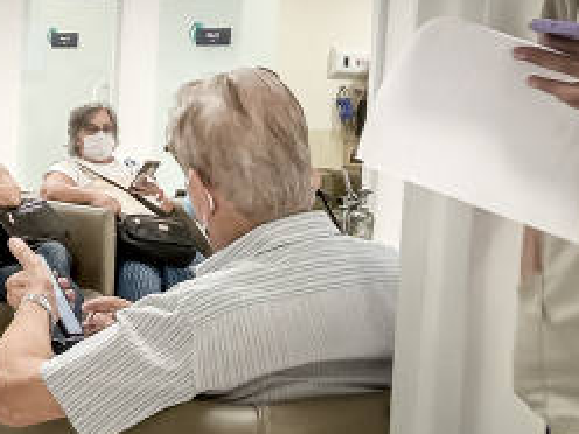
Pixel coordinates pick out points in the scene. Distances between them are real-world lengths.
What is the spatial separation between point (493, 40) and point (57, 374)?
2.97ft

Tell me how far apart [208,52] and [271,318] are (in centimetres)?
868

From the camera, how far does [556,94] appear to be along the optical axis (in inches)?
46.0

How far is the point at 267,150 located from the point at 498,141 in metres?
0.73

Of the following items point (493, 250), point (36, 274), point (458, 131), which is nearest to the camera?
point (458, 131)

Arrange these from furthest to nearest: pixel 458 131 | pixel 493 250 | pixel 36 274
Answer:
pixel 36 274 → pixel 493 250 → pixel 458 131

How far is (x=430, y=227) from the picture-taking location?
1.83 metres

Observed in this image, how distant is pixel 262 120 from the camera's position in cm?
203

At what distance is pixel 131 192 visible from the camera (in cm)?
585

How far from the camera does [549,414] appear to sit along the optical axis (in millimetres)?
1219

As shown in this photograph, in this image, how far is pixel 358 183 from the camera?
35.6 feet

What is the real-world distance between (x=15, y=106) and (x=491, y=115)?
1131 centimetres

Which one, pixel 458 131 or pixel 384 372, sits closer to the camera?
pixel 458 131

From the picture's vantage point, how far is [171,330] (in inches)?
72.6

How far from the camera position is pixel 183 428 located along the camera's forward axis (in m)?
1.82

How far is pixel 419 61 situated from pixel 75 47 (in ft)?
34.8

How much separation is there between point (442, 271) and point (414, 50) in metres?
0.58

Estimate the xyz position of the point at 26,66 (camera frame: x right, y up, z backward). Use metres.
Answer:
(-2.45, 1.41, -12.11)

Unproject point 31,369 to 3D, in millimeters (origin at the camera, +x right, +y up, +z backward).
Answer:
(-389, -232, -1958)

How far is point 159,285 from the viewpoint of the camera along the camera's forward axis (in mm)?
5381

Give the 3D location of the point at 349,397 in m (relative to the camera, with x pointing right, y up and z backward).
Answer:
(0.08, -0.26, -1.91)
